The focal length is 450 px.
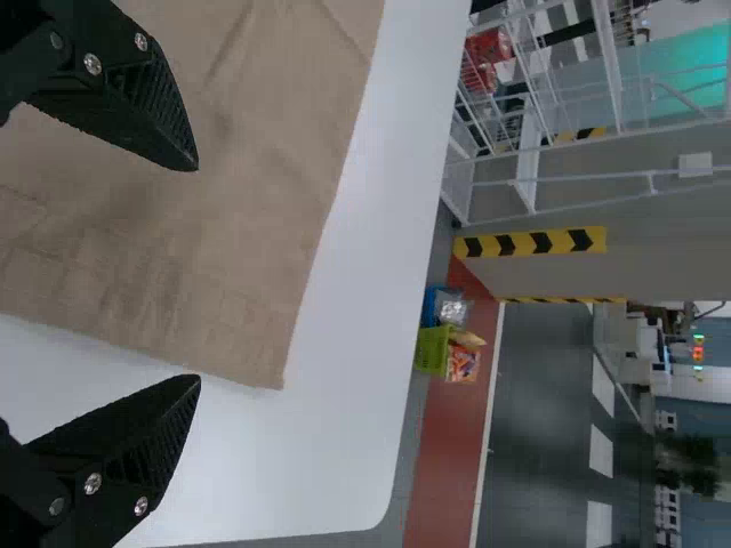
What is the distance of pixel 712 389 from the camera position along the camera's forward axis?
437.85 inches

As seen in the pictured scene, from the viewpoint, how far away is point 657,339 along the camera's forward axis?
810.8 cm

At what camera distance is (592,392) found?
5922 millimetres

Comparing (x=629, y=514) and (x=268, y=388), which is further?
(x=629, y=514)

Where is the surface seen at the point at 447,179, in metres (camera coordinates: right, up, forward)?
(0.406, 0.488, 2.395)

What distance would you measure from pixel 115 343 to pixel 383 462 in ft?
1.211

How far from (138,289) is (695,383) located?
14092 mm

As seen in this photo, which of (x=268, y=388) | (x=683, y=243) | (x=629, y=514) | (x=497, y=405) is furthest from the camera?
(x=629, y=514)

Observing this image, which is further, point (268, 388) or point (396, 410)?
point (396, 410)

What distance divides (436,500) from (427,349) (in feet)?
2.822

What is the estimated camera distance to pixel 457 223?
2.639 m

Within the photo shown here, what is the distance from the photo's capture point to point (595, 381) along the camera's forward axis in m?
6.102

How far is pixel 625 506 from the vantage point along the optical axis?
7844mm

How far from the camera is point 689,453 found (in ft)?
36.971

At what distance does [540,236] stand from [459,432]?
3.939 feet

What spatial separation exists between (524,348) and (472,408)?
1.108m

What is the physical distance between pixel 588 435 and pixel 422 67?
6.068 meters

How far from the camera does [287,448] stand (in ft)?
1.427

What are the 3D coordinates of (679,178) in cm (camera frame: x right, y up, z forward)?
(143.1, 43.2, 206.8)

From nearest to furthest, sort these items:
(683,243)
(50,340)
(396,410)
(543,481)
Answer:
(50,340)
(396,410)
(683,243)
(543,481)

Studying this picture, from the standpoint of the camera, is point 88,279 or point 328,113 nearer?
point 88,279

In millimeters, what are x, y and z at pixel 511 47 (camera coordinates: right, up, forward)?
(572, 915, 1819)

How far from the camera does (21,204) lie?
0.270 m
